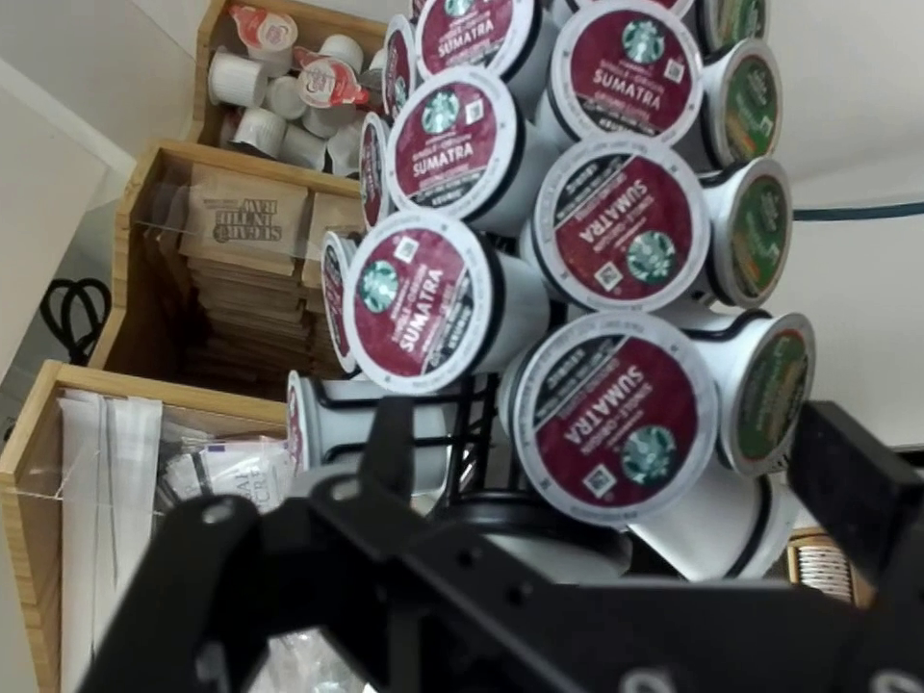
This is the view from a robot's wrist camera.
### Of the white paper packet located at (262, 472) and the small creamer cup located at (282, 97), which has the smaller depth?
white paper packet

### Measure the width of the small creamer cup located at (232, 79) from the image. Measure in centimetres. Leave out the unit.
3.5

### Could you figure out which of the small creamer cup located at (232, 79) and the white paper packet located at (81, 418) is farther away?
small creamer cup

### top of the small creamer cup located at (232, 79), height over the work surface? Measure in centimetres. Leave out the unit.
5.7

